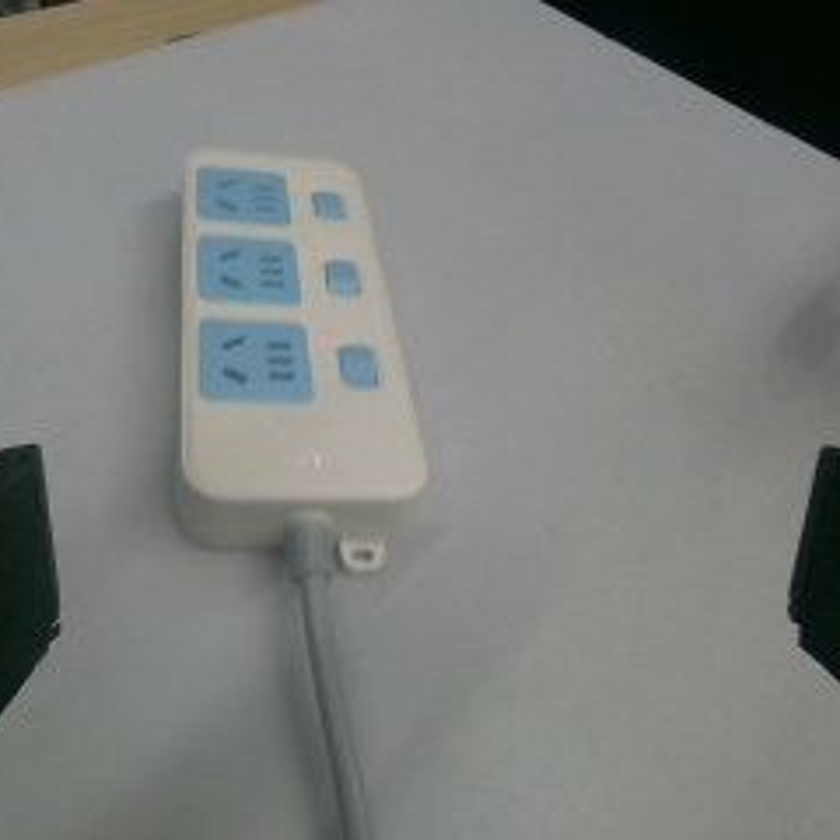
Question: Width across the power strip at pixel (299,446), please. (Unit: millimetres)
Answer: My estimate is 70 millimetres.

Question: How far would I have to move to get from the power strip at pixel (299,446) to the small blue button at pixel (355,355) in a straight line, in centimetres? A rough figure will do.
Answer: Approximately 4 centimetres.

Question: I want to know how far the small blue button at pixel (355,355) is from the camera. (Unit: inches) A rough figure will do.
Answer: About 10 inches.

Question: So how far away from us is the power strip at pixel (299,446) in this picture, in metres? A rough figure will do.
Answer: 0.22 metres or so.

